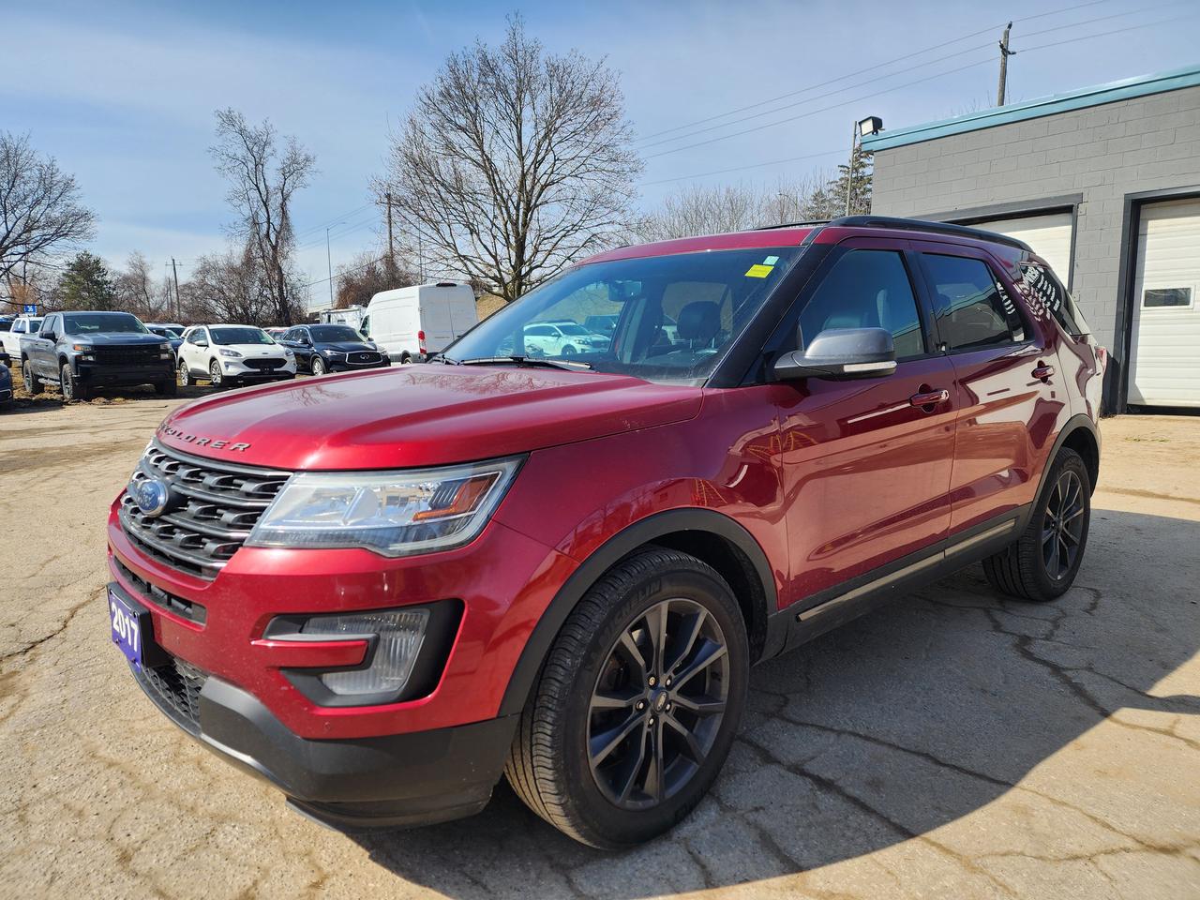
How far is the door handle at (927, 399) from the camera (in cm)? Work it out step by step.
Endpoints: (909, 402), (950, 395)
Actual size ≈ 14.3 cm
Size in pixels = √((950 - 909)² + (402 - 395)²) = 42 px
Focal length ≈ 800 px
Depth = focal length · actual size / size in pixels = 800 · 14.3 / 42 = 272.4 cm
